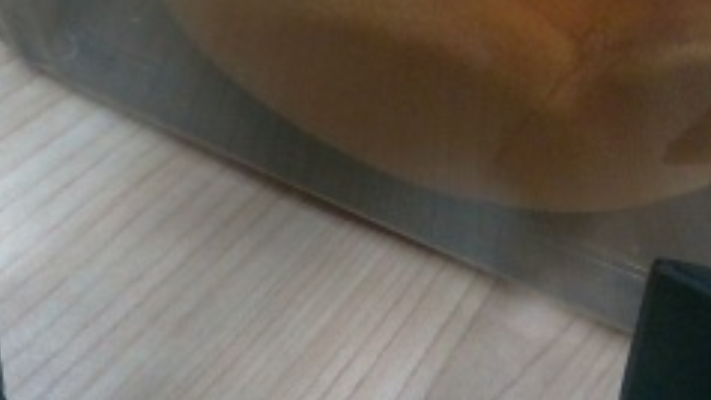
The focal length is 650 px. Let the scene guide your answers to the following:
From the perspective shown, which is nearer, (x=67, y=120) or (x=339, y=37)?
(x=339, y=37)

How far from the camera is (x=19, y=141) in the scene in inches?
5.42

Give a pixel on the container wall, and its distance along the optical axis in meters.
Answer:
[246,123], 0.121 meters

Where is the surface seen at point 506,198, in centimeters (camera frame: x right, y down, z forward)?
(2.3, 0.0, 10.5)

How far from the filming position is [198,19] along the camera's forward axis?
100mm

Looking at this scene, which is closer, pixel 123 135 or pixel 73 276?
pixel 73 276

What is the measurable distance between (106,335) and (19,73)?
0.072 metres

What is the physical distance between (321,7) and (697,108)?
4.7cm

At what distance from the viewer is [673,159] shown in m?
0.091

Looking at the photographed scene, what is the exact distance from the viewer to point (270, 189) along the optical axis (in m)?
0.144

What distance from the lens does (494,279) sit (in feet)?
0.472

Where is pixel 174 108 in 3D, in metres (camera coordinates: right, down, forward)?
(-0.039, -0.020, 0.138)

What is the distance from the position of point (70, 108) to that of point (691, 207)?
0.124 metres

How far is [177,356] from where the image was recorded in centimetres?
11.9

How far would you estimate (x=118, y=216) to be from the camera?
0.436 ft

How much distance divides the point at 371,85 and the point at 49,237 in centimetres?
7.6

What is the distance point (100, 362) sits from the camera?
11.5 cm
